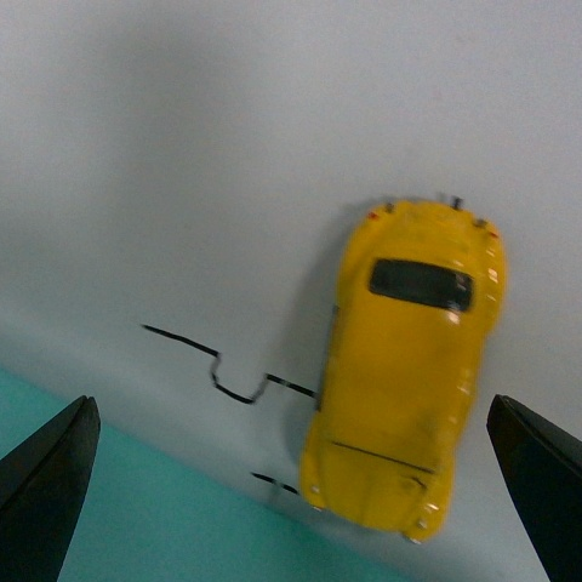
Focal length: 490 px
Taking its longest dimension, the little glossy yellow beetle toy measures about 10.3 centimeters.
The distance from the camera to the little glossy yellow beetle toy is 13.0 centimeters.
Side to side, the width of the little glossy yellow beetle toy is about 4.0 centimeters.
